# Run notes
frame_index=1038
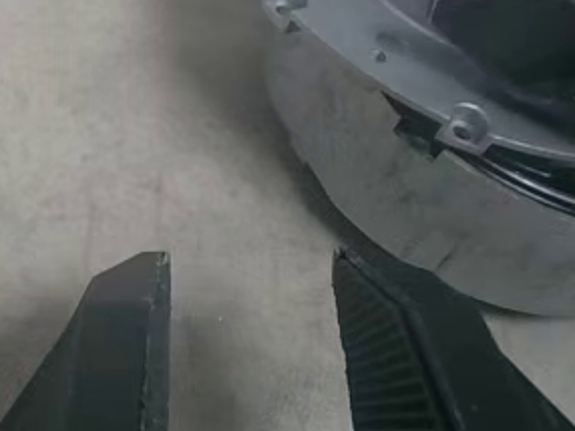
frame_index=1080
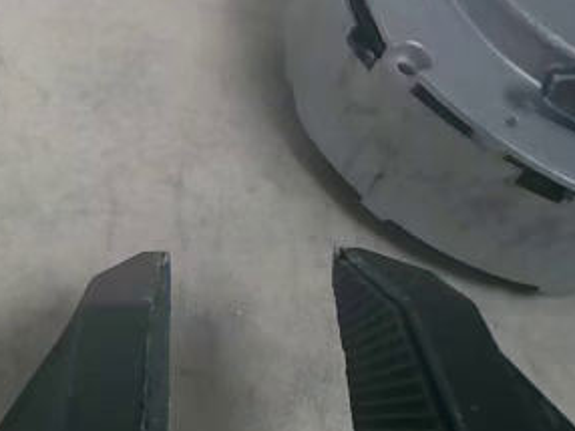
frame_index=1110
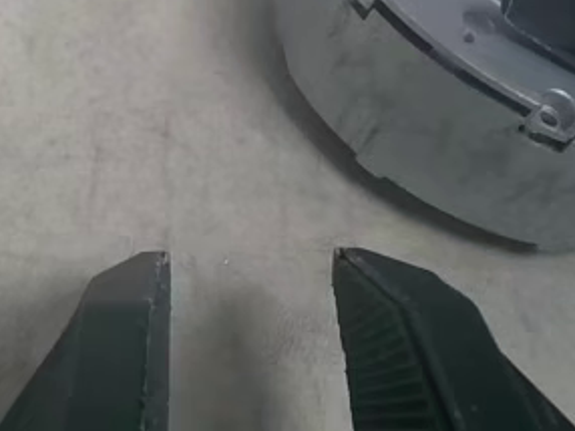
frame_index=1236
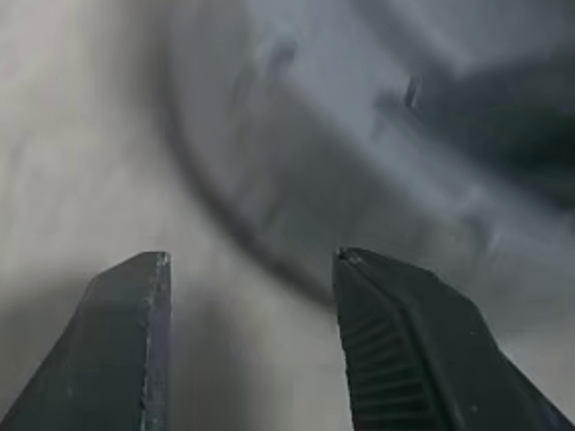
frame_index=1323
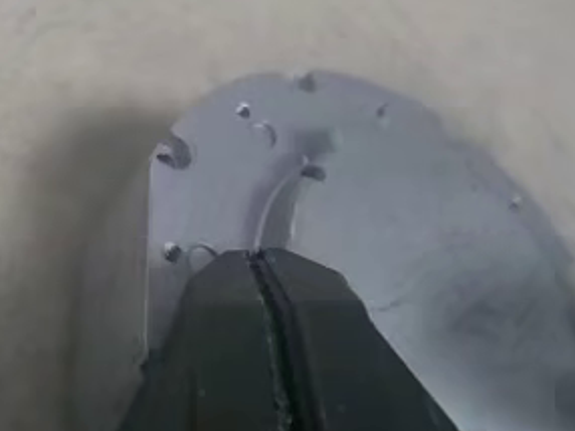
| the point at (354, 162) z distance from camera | 13.3 centimeters |
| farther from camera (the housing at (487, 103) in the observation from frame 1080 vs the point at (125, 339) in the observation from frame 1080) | The housing at (487, 103) in the observation from frame 1080 |
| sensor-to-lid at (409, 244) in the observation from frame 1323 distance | 12.9 centimeters |
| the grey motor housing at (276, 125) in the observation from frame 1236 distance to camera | 11.4 centimeters |
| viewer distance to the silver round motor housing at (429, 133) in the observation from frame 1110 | 12.7 centimeters |
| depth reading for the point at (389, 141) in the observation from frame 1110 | 13.3 centimeters |
